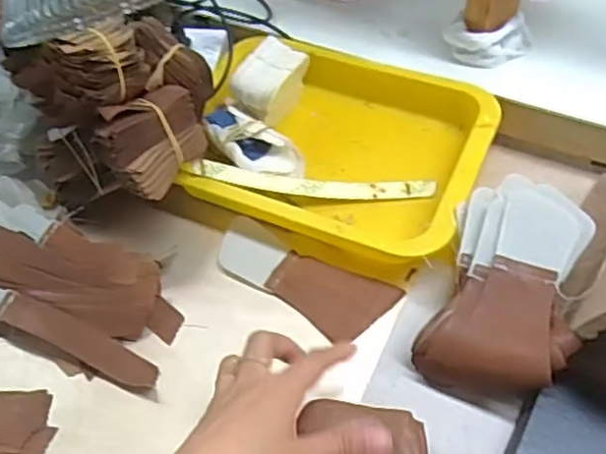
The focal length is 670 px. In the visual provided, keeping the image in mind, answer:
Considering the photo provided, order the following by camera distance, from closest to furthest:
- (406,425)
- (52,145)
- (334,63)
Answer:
(406,425), (52,145), (334,63)

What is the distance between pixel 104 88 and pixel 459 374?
325 mm

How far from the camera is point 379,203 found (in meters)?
0.561

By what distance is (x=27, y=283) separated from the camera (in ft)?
1.645

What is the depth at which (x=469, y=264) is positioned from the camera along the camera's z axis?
1.552 feet

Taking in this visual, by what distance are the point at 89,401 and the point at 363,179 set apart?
11.37 inches

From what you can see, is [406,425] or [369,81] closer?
[406,425]

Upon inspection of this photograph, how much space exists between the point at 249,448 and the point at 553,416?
202 millimetres

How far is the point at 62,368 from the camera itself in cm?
48.2

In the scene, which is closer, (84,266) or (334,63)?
(84,266)

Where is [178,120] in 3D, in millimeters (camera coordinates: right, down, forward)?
(-96, -83, 513)

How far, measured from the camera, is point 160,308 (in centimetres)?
50.8

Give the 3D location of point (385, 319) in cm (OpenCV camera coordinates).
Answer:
(6.1, 6.9, 49.9)

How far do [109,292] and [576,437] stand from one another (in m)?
0.330

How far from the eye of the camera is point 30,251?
20.07 inches

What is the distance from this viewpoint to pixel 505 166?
58.5 cm

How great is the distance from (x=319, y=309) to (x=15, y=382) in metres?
0.230

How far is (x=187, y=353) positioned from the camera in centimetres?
49.0

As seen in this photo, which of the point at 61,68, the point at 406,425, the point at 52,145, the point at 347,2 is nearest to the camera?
the point at 406,425

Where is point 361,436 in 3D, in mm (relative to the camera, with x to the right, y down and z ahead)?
(33, 118, 379)

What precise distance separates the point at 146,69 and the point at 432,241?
261 mm

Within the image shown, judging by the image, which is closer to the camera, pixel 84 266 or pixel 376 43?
pixel 84 266

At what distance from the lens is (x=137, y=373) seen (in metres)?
0.478
